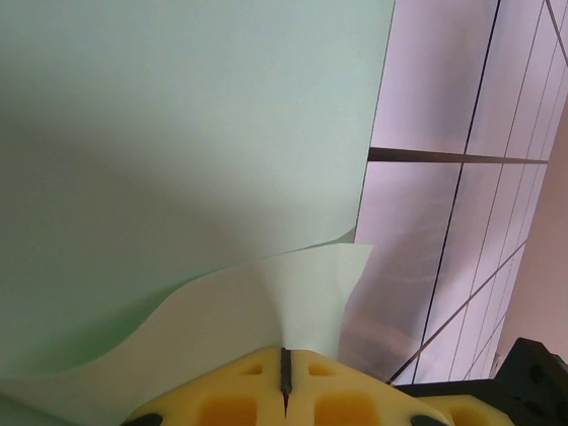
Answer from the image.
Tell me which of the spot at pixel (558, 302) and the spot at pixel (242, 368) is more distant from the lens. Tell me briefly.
The spot at pixel (558, 302), I'd say.
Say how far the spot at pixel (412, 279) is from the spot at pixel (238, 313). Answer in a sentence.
It comes to 10.8 cm.
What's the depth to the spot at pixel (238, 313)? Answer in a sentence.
Its depth is about 8.2 cm.
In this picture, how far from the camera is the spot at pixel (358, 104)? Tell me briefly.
About 10.1 cm from the camera.
